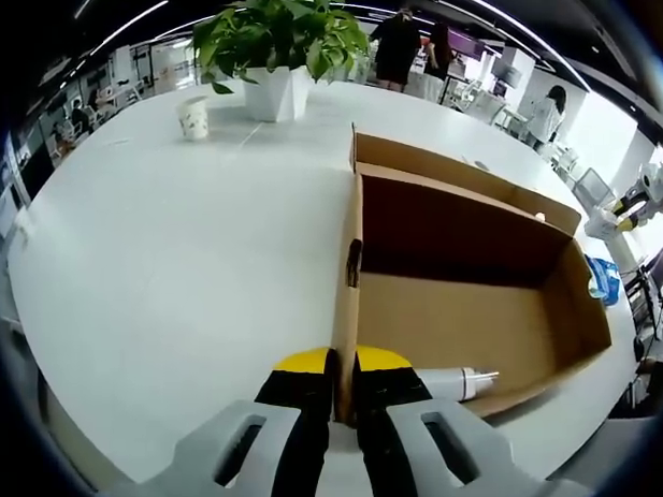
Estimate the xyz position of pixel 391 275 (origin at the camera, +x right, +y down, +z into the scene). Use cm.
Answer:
(5.8, 2.6, 21.2)

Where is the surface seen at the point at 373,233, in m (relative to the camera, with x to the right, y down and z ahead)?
(0.036, -0.013, 0.194)

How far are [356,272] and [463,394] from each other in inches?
5.06

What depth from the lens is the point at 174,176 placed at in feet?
0.951

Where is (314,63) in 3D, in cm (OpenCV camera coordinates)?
(-3.1, -28.1, 26.0)

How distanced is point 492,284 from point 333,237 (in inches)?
7.70

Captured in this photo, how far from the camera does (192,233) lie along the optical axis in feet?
0.740

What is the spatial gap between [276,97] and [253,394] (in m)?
0.477

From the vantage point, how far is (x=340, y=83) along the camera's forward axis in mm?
767

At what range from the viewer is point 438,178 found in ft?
0.975

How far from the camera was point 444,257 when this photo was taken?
8.26 inches

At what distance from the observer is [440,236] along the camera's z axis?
0.189m

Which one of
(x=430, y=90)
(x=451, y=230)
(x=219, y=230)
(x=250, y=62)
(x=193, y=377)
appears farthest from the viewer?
(x=430, y=90)

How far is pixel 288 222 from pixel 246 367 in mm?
156

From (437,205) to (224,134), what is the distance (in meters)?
0.423

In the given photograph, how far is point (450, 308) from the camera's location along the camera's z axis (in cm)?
19.4

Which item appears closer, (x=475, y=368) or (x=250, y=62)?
(x=475, y=368)

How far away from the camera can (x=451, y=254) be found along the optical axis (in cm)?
20.7

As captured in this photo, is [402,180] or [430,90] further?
[430,90]

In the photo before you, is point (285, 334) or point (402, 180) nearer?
point (402, 180)

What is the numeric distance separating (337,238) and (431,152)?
0.188m

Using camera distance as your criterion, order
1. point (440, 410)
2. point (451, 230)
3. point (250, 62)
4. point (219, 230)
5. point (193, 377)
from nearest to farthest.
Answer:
point (440, 410) < point (193, 377) < point (451, 230) < point (219, 230) < point (250, 62)

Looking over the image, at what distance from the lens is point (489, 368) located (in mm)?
154
